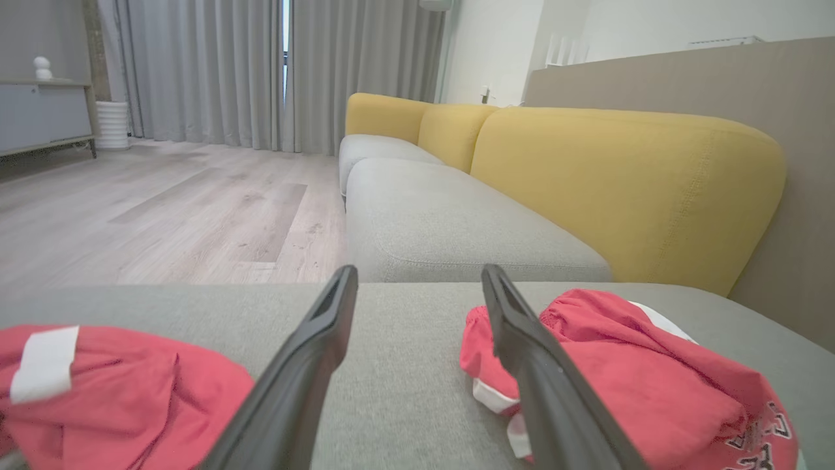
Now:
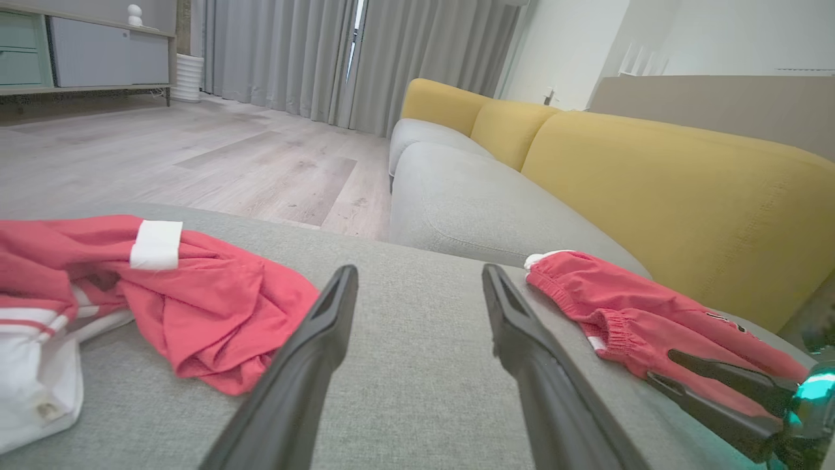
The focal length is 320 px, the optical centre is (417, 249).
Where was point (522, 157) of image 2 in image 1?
[469, 159]
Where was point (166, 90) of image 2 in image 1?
[90, 141]
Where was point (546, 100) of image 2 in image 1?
[484, 99]
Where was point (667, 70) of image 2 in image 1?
[589, 56]
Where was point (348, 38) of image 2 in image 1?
[278, 62]
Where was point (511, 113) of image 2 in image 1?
[451, 117]
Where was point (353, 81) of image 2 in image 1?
[291, 104]
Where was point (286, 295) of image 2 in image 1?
[205, 391]
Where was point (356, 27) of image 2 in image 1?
[285, 50]
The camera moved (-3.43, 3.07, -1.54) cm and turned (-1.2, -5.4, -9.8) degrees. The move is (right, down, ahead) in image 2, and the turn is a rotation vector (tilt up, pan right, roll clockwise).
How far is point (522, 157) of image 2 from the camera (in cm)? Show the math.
Same point in image 1: (469, 159)
Lens distortion: small
Corrected for the turn = (469, 159) rotated by (1.2, 5.4, 9.8) degrees = (517, 163)
Shift in y = 163 - 157 = 6 px, too small to triangulate
Estimated depth ≈ 164.7 cm
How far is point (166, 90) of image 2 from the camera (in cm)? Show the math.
Same point in image 1: (90, 141)
Lens distortion: too large to triangulate
Estimated depth ≈ 221.9 cm
